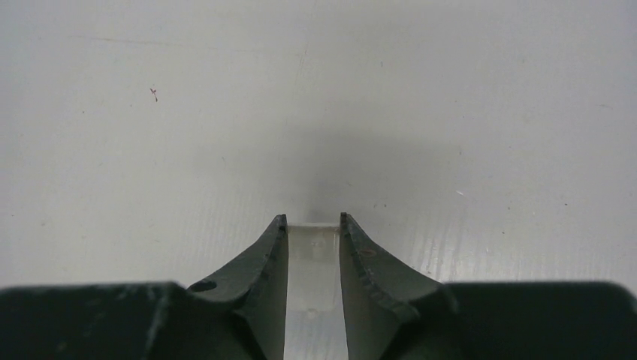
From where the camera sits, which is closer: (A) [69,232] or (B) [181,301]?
(B) [181,301]

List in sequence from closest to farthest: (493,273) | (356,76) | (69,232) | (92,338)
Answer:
(92,338) → (493,273) → (356,76) → (69,232)

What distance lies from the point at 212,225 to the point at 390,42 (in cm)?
15.3

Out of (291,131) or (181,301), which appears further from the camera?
(291,131)

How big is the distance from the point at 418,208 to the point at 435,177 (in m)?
0.019

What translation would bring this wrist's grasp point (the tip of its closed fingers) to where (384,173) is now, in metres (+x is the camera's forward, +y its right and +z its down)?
(0.031, 0.041, -0.021)

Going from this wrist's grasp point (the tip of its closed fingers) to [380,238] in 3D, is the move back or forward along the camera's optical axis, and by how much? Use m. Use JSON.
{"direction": "forward", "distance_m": 0.029}

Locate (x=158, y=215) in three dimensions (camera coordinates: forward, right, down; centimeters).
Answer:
(20.6, -10.0, 2.3)

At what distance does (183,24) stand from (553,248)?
260mm

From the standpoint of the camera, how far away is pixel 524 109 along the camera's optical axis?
169 mm

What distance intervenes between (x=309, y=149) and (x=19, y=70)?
23.2cm

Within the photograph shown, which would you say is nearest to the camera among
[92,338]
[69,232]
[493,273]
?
[92,338]

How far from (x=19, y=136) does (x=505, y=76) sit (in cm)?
32.4

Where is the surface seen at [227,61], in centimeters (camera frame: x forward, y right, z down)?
(20.7, -5.6, -7.7)

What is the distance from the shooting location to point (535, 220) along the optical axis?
163 millimetres

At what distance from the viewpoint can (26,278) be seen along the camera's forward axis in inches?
8.57

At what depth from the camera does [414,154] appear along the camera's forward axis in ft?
0.586

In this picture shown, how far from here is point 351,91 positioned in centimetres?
18.9

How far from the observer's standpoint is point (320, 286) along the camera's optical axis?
172 millimetres

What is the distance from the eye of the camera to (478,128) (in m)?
0.173

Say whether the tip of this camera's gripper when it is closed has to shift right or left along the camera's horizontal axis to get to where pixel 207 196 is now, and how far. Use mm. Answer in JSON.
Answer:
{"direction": "left", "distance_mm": 65}

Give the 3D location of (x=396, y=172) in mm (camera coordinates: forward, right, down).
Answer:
(180, 46, -4)

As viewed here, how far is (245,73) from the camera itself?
0.204 metres

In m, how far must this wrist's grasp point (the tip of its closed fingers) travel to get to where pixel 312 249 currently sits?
0.018

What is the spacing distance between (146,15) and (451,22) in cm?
20.2

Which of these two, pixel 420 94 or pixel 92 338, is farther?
pixel 420 94

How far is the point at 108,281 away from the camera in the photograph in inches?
8.13
